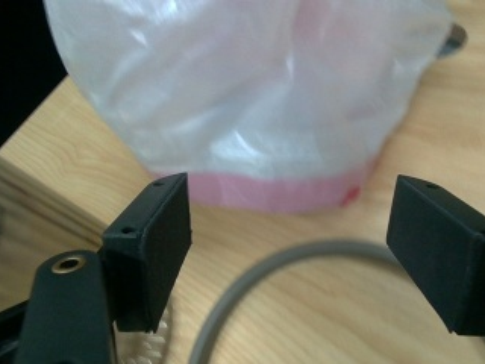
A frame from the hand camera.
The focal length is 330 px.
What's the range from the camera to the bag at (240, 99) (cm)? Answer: 18.4
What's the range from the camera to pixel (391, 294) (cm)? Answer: 21.7
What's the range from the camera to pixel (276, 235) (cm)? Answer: 27.4
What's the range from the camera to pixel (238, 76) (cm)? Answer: 17.3
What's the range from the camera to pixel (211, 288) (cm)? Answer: 27.4
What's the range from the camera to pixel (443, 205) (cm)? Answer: 7.7
